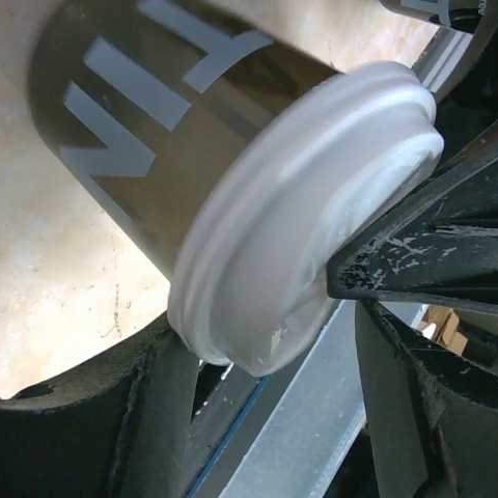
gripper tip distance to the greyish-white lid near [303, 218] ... 2.3 inches.
